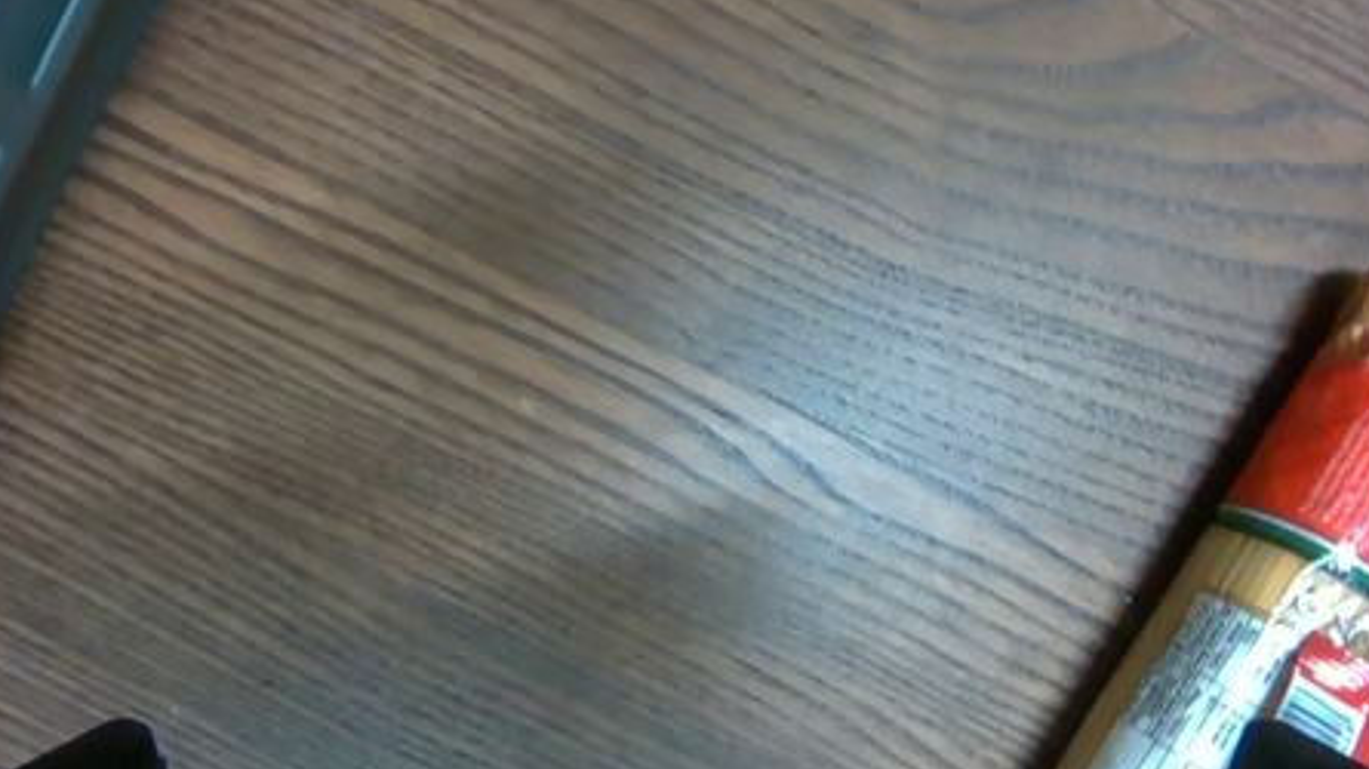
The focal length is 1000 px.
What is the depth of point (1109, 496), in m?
0.23
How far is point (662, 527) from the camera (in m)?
0.22
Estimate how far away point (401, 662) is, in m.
0.22
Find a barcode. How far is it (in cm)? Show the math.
Pixel: (1312, 702)
Edge pixels: (1284, 695), (1357, 735)
Size in the image = √((1357 - 1284)² + (735 - 695)²) = 83 px
Real size ≈ 1.7 cm
Distance = focal length × real size / size in the image = 1000 × 1.7 / 83 = 20.5 cm
